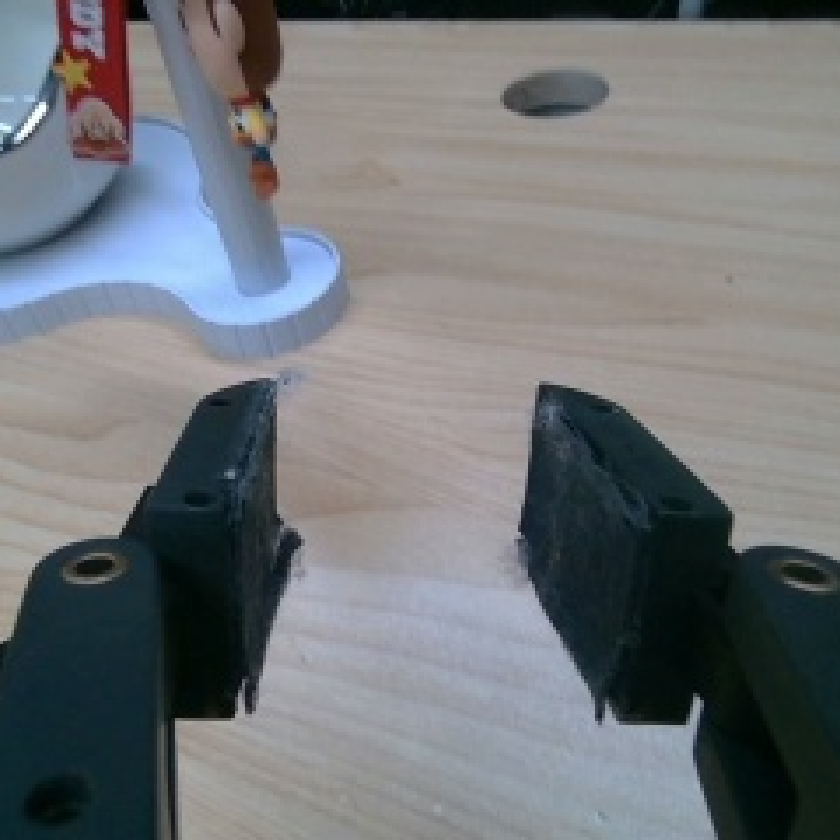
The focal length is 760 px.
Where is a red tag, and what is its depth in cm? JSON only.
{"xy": [92, 71], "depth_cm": 20.4}
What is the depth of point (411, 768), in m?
0.165
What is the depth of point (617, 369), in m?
0.235
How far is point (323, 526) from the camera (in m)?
0.213
